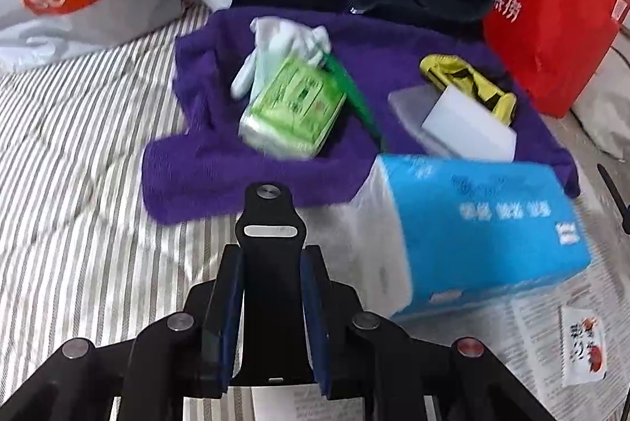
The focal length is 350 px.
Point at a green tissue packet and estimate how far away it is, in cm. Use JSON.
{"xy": [293, 115], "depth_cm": 22.5}
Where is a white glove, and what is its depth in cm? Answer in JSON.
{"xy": [280, 39], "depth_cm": 27.4}
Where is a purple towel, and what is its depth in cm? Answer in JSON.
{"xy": [196, 173], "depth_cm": 20.0}
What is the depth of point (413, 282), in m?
0.143
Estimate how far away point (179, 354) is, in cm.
7.1
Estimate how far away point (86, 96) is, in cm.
28.7
